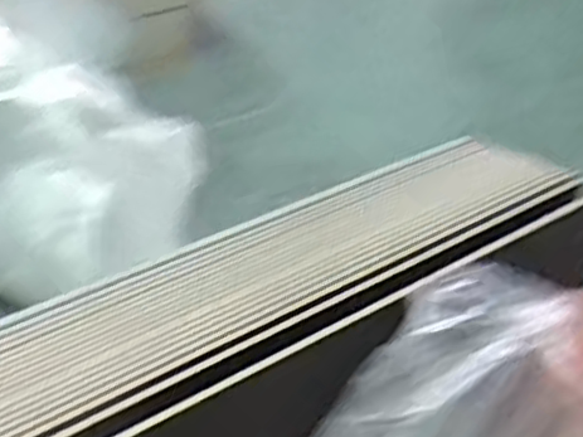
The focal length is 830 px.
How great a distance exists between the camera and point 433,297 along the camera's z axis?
0.25 metres

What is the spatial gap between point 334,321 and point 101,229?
23.3 cm

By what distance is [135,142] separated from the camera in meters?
0.49

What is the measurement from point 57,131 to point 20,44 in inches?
2.76

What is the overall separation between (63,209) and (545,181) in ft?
0.81

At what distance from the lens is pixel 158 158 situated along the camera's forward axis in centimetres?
49.9

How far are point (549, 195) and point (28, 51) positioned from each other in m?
0.30

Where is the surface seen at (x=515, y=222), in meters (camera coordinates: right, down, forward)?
(0.075, 0.001, 0.295)

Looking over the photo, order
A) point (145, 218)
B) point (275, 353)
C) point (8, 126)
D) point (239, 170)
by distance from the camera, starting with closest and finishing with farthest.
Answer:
point (275, 353) → point (8, 126) → point (145, 218) → point (239, 170)

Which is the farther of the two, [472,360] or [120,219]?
[120,219]

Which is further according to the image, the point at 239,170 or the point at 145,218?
the point at 239,170

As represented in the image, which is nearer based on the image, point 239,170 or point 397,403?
point 397,403

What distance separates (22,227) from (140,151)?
9.1cm

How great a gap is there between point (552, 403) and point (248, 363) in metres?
0.08

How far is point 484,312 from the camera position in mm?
239

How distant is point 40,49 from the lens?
0.48 m

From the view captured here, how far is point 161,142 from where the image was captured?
51.0cm

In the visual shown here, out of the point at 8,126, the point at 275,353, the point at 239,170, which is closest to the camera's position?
the point at 275,353

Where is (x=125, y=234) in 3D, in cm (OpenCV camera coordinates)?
(-9.2, 0.9, 44.9)

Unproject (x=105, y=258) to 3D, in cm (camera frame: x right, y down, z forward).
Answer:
(-10.2, 2.2, 44.4)

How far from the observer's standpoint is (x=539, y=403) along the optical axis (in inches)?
9.18

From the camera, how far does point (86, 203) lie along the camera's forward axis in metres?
0.44

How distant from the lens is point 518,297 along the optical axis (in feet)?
0.81
